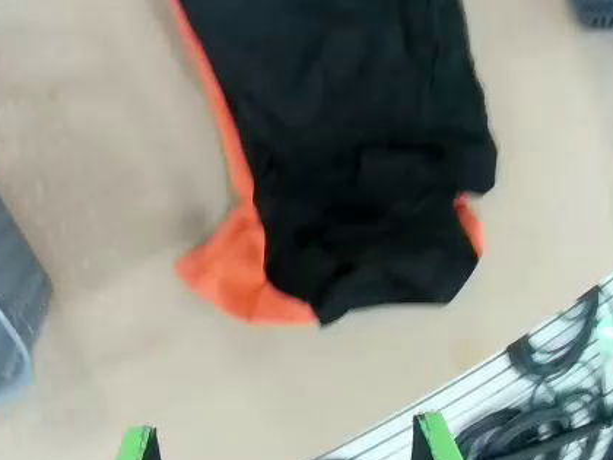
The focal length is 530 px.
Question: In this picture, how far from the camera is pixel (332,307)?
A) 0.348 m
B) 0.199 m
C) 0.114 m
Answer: A) 0.348 m

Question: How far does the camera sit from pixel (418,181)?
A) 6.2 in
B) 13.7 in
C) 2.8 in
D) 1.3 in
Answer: B) 13.7 in

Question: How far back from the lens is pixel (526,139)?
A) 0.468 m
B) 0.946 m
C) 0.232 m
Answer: A) 0.468 m

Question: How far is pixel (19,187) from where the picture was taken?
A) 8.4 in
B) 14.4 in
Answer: B) 14.4 in

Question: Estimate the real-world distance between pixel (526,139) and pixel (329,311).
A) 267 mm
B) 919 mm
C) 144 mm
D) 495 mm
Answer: A) 267 mm

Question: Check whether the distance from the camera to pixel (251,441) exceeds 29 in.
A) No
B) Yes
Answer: A) No

